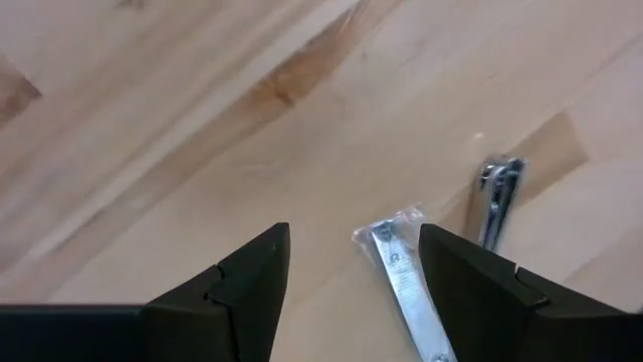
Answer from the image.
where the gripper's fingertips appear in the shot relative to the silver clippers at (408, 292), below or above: Above
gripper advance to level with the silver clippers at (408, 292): 3.0 cm
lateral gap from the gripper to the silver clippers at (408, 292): Right 3.0 cm
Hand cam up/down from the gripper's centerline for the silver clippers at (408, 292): Down
